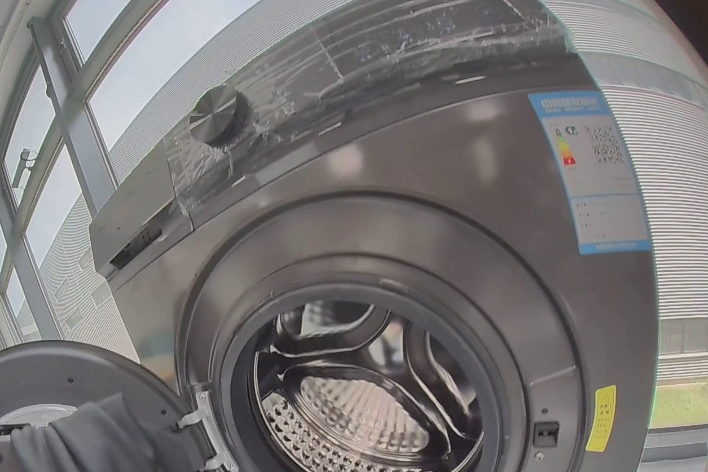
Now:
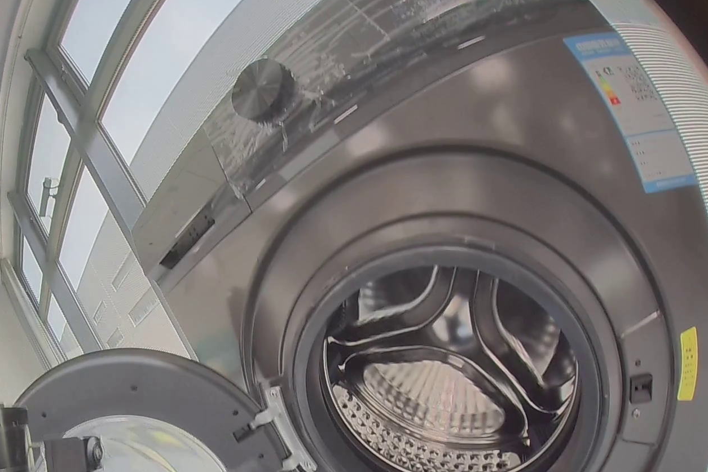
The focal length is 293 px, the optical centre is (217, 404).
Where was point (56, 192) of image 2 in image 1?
[33, 164]
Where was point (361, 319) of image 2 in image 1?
[303, 334]
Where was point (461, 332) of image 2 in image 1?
[396, 358]
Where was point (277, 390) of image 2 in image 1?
[206, 394]
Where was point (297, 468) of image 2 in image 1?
[221, 467]
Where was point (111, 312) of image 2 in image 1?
[73, 291]
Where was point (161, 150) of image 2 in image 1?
[142, 139]
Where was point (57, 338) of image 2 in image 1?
[14, 313]
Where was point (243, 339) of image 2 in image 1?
[179, 344]
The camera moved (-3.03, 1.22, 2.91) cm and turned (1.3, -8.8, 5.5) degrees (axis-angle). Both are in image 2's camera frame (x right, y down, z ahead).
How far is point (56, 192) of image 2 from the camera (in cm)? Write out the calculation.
Match in image 1: (33, 164)
Lens distortion: too large to triangulate
Estimated depth ≈ 165.9 cm
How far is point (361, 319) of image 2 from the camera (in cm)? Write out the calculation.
Match in image 1: (303, 334)
Lens distortion: too large to triangulate
Estimated depth ≈ 52.7 cm
